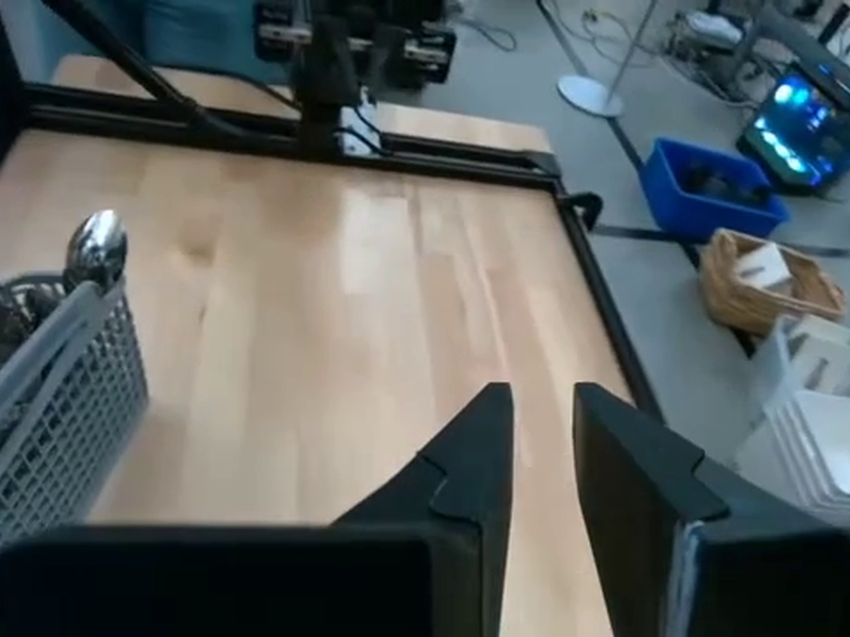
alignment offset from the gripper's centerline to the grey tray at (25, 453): Left 11.5 inches, then down 5.7 inches.
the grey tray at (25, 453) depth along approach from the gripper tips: 7.7 inches.
